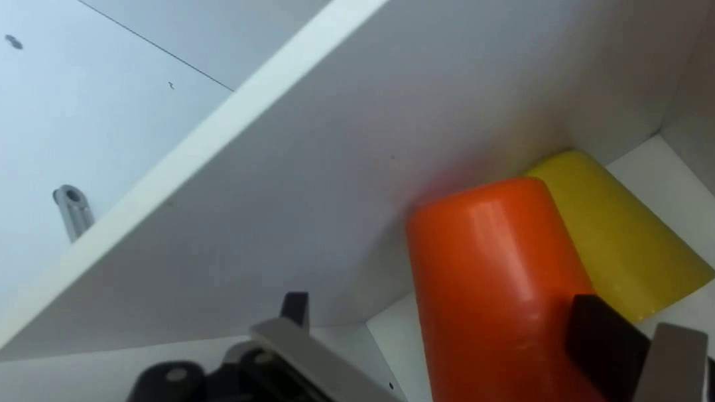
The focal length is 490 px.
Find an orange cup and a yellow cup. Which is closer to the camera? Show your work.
Orange cup: at (499, 292), depth: about 17.0 cm
Yellow cup: at (626, 239), depth: about 20.8 cm
Depths: 17.0 < 20.8
Answer: orange cup
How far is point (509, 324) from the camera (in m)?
0.167
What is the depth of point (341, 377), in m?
0.095
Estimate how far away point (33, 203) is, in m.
0.194
